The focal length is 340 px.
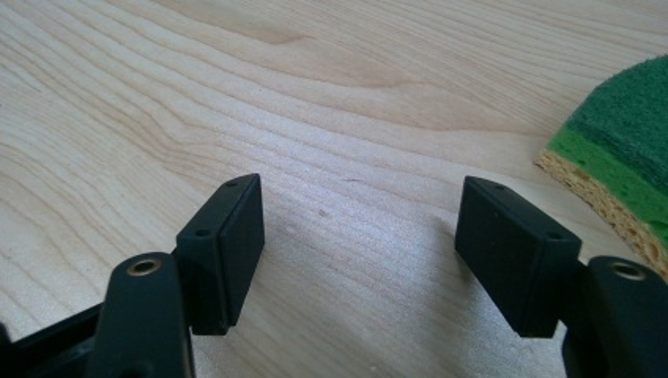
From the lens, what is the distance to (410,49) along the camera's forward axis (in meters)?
0.150

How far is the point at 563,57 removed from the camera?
15.0 cm

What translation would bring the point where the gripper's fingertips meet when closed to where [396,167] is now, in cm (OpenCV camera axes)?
(1.3, -1.4, 0.8)

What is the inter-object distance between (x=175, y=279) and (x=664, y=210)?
124 millimetres

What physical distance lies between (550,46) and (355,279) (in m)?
0.139

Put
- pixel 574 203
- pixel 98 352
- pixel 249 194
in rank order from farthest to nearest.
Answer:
pixel 574 203 > pixel 249 194 > pixel 98 352

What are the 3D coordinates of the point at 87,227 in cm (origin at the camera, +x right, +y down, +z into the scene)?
(-7.9, 1.2, 10.9)

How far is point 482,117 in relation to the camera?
132mm

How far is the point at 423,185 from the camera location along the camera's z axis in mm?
117

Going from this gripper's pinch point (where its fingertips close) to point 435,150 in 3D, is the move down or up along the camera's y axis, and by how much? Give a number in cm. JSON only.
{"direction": "up", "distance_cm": 2.0}

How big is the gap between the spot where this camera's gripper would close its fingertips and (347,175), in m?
0.013

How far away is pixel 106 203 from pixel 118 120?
3.5 centimetres

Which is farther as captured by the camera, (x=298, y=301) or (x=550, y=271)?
(x=298, y=301)

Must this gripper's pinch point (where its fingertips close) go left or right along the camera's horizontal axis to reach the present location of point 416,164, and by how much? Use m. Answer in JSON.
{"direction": "right", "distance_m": 0.021}

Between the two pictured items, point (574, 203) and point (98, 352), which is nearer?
point (98, 352)

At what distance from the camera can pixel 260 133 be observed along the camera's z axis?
127 mm

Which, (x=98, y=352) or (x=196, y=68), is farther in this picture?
(x=196, y=68)

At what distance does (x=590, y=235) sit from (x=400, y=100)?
0.080 meters

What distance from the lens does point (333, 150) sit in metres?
0.123

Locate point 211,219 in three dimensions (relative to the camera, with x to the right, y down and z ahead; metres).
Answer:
(-0.025, 0.006, 0.070)

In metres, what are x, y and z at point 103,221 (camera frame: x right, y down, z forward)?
(-0.074, 0.011, 0.110)

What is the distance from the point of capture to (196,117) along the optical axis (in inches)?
5.12

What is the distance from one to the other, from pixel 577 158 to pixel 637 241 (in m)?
0.031

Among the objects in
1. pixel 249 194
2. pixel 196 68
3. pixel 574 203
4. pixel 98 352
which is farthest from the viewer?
pixel 196 68

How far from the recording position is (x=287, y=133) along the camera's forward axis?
12.7 centimetres

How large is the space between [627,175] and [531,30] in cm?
9.2

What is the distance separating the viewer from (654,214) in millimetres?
97
